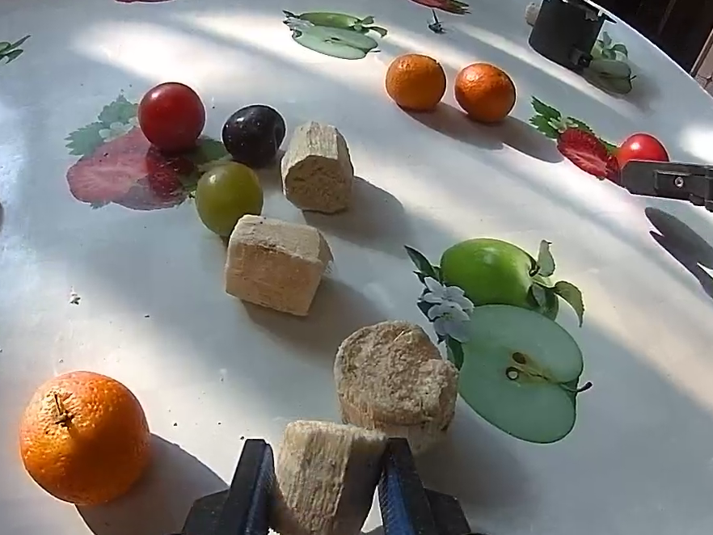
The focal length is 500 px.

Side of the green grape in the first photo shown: left.
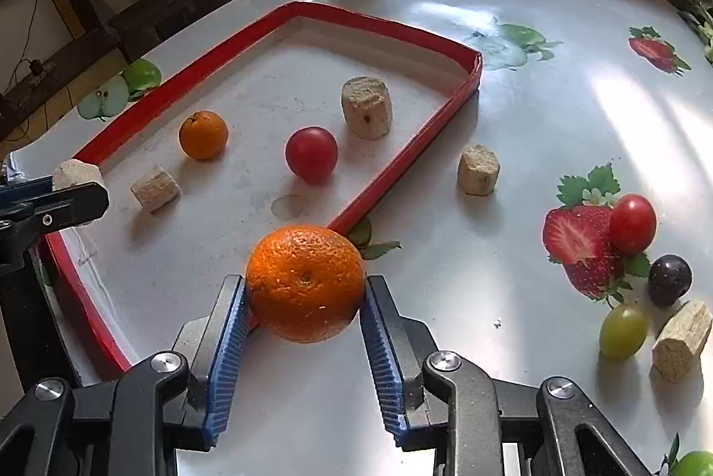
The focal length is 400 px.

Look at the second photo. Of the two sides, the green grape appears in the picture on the right.
